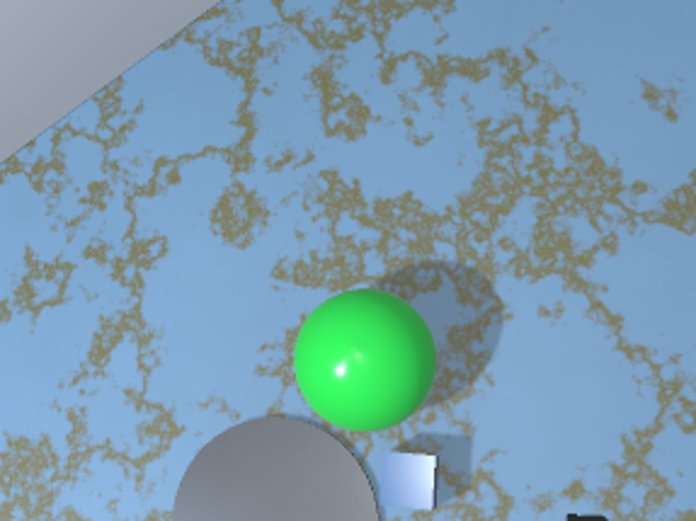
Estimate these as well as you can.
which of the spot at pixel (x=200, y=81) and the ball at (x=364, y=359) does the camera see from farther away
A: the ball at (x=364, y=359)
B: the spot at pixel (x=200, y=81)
B
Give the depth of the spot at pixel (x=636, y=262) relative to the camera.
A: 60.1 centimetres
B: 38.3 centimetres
B
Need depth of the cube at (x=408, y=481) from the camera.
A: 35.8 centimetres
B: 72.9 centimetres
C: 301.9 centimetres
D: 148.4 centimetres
A
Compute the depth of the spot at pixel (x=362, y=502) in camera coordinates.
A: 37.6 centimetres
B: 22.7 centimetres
A
